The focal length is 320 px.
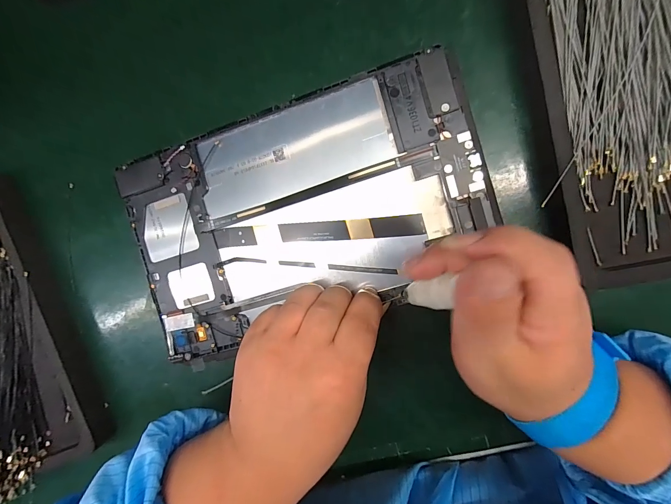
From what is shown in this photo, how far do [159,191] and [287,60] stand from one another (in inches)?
5.25

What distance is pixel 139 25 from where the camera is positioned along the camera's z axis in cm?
24.5

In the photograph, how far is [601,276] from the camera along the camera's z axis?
0.638 ft

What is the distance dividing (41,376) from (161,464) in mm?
176

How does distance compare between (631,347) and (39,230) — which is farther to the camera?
(39,230)

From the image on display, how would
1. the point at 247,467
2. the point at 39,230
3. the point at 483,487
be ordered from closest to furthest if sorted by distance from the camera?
1. the point at 247,467
2. the point at 483,487
3. the point at 39,230

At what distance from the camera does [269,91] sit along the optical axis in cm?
23.8

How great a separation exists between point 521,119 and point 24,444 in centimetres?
45.8

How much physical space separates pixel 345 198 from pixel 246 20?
0.547 ft

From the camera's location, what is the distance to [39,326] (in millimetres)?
258

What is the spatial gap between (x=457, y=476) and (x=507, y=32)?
0.297m

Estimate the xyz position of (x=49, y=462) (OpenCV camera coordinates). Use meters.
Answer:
(-0.238, 0.175, 0.265)

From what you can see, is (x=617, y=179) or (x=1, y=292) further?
(x=1, y=292)

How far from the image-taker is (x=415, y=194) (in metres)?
0.203

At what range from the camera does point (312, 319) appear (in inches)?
6.77

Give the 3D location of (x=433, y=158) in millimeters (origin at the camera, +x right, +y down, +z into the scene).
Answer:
(61, -58, 198)

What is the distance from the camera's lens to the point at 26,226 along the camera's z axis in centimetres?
25.9

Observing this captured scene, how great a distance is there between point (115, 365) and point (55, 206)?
0.469 ft

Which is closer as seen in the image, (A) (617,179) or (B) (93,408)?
(A) (617,179)

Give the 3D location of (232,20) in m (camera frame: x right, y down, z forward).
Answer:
(-0.079, -0.179, 0.246)

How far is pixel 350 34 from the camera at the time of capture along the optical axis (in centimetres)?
22.3

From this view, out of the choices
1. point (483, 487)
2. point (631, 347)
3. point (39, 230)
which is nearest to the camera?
point (631, 347)

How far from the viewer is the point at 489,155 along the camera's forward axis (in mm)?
218
